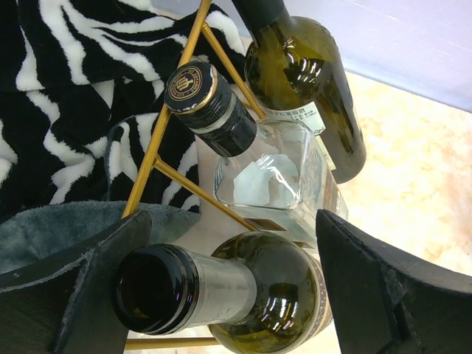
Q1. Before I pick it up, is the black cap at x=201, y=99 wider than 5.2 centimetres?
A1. no

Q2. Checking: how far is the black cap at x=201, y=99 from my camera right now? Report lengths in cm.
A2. 14.0 centimetres

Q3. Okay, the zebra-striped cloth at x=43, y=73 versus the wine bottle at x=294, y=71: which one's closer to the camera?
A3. the wine bottle

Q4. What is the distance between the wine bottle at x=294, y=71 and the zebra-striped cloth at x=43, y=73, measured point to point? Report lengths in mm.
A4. 212 millimetres

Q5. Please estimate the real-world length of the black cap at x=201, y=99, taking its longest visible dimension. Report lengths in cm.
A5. 5.4 centimetres

